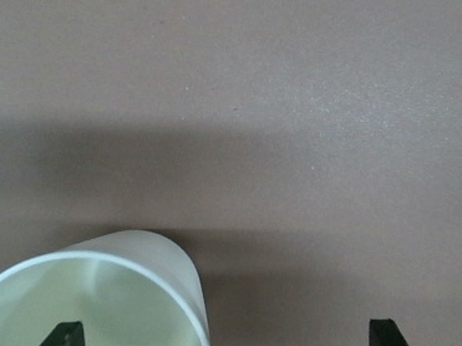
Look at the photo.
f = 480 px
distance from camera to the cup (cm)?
20.9 cm
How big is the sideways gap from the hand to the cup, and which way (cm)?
left 4.5 cm
